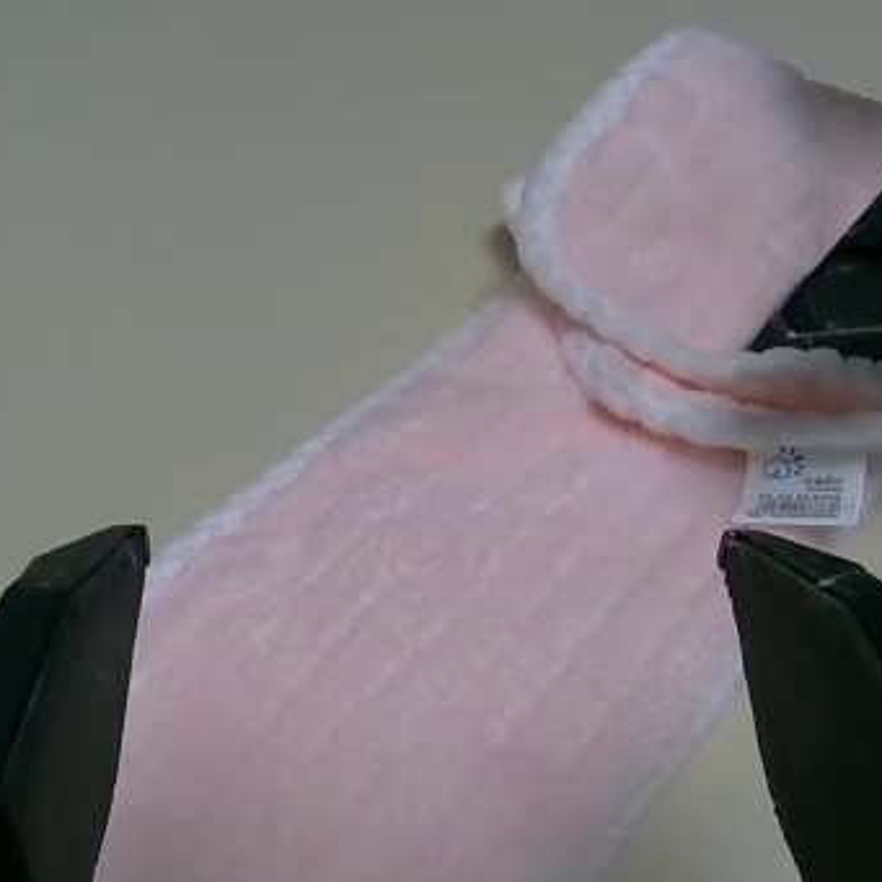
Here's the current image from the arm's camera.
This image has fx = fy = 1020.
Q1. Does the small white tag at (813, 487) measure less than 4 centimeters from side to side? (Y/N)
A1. Y

